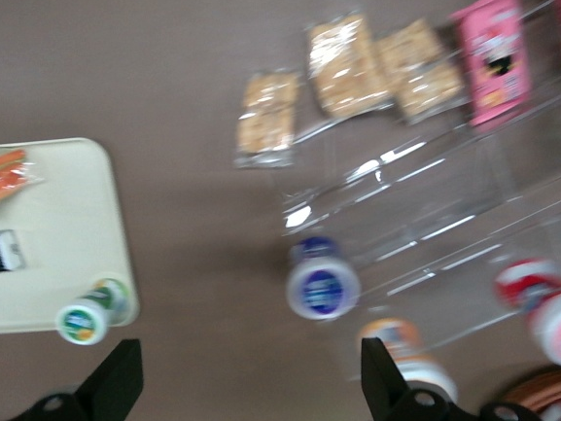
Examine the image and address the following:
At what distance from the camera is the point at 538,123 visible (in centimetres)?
45.6

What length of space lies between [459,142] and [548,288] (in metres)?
0.222

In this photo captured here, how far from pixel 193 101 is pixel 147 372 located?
1.325 feet

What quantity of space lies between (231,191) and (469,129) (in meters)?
0.305

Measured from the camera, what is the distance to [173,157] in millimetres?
479

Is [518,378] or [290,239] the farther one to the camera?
[518,378]

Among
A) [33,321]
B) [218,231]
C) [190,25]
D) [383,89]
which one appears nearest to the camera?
[383,89]

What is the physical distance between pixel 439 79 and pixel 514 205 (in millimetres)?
206

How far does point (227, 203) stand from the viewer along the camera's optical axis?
1.612 ft

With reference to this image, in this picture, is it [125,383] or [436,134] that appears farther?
[436,134]

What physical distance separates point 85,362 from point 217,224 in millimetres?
305

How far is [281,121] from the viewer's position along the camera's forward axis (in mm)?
423

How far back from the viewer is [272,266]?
20.10 inches

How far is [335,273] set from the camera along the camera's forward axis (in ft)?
1.077

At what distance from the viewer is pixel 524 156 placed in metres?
0.465

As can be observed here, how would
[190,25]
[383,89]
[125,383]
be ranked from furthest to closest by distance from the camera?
[190,25] > [383,89] > [125,383]

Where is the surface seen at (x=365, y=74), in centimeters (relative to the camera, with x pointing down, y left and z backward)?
(-15.0, -9.3, -41.2)

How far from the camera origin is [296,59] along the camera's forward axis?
0.446m

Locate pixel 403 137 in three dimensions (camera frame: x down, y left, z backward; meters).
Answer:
(-0.090, -0.151, -0.463)

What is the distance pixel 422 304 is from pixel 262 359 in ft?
0.790

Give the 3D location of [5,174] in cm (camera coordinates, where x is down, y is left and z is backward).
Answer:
(-4.5, 34.3, -46.0)

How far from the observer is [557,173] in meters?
0.469
